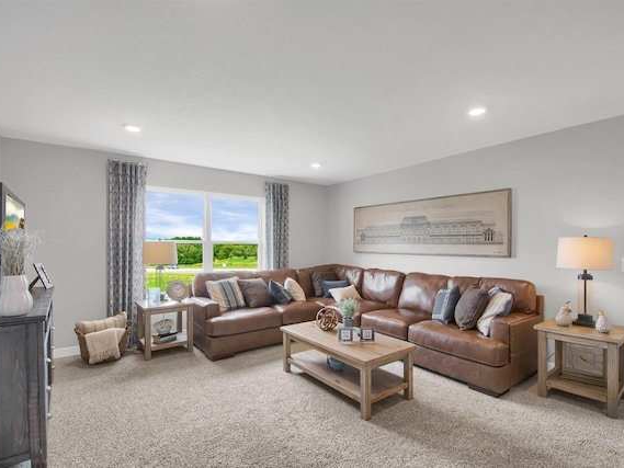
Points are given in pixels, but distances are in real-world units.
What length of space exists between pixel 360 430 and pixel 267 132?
2.76m

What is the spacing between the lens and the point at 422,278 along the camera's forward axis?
4329 mm

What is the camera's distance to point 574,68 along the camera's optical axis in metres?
2.12

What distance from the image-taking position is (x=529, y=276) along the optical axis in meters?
3.56

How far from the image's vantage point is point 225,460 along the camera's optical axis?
2034 mm

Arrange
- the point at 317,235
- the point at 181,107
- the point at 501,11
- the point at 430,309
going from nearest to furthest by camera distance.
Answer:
the point at 501,11
the point at 181,107
the point at 430,309
the point at 317,235

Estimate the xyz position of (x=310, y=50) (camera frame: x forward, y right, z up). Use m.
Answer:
(1.97, 0.00, 1.09)

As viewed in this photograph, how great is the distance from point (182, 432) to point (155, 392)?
776mm

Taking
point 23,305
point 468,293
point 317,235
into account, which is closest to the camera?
point 23,305

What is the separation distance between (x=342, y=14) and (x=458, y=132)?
2.18 m

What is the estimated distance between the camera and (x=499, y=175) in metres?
3.80

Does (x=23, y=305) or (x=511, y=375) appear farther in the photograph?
(x=511, y=375)

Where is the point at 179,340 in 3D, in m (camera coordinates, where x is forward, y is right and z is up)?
(4.08, -1.61, -1.30)

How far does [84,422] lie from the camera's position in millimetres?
2473

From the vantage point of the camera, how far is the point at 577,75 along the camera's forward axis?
2205 millimetres

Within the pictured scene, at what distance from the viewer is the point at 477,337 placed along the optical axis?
3059 millimetres

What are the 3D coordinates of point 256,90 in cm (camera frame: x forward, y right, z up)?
(248, -41, 107)

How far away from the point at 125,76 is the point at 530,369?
166 inches

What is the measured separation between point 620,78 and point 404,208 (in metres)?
2.84

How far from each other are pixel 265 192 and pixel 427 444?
4.29 m

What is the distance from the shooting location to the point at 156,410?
8.66 feet

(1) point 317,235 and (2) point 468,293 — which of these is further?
(1) point 317,235

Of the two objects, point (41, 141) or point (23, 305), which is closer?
point (23, 305)
